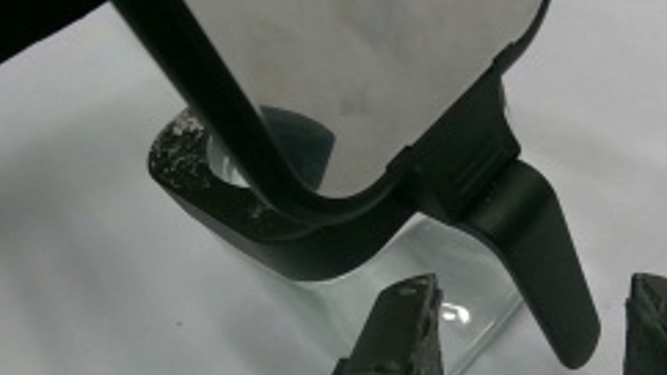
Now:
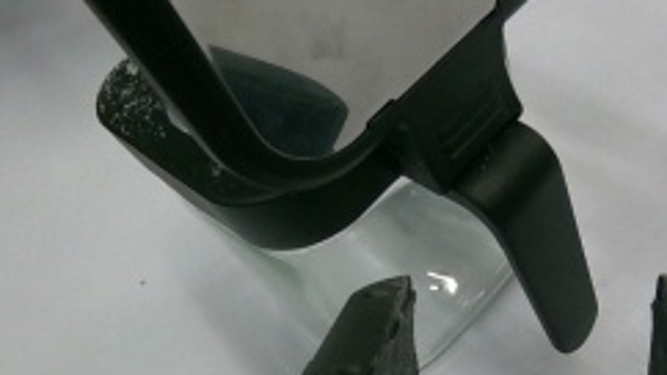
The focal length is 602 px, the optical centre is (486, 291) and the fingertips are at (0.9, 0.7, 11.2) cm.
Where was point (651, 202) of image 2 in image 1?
[647, 229]
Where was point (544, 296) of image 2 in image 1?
[549, 316]
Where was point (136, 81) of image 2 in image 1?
[182, 140]
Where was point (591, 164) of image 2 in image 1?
[589, 196]
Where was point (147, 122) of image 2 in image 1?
[193, 175]
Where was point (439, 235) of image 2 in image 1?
[452, 269]
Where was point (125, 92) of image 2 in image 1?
[172, 150]
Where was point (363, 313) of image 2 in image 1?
[394, 311]
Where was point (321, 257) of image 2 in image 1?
[346, 287]
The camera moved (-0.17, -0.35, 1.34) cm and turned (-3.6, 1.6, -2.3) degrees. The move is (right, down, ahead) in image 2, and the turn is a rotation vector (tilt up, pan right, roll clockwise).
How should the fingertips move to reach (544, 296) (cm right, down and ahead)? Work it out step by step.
In image 1: (549, 316)
Lens distortion: small
Corrected for the turn = (549, 316) rotated by (3.6, -1.6, 2.3) degrees = (532, 280)
Parallax in y = 280 - 296 = -16 px
Pixels from centre = 280 - 291 = -11 px
Depth = (focal length × move down - pixels from centre × move ahead) / parallax = (602 × (-0.35) - (-11) × 1.34) / (-16) = (-210.7 - (-14.74)) / (-16) = -195.96 / (-16) = 12.2 cm
Right of the camera = (x - centre x) × depth / focal length = (544 - 486) × 12.2 / 602 = 1.2 cm
Down from the camera = (y - centre y) × depth / focal length = (296 - 291) × 12.2 / 602 = 0.1 cm
From the fingertips = (right, down, depth) - fingertips = (1.2, 0.1, 12.2) - (0.9, 0.7, 11.2) = (0.3, -0.6, 1.0) cm
Between the fingers? maybe
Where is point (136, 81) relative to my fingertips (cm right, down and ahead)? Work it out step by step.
In image 1: (182, 140)
Lens distortion: small
Corrected for the turn = (182, 140) rotated by (3.6, -1.6, 2.3) degrees = (162, 84)
Parallax in x = 162 - 136 = 26 px
Pixels from centre = 162 - 486 = -324 px
Depth = (focal length × move right - pixels from centre × move ahead) / parallax = (602 × (-0.17) - (-324) × 1.34) / 26 = (-102.34 - (-434.16)) / 26 = 331.82 / 26 = 12.8 cm
Right of the camera = (x - centre x) × depth / focal length = (136 - 486) × 12.8 / 602 = -7.4 cm
Down from the camera = (y - centre y) × depth / focal length = (81 - 291) × 12.8 / 602 = -4.5 cm
From the fingertips = (right, down, depth) - fingertips = (-7.4, -4.5, 12.8) - (0.9, 0.7, 11.2) = (-8.3, -5.2, 1.6) cm
Between the fingers? no
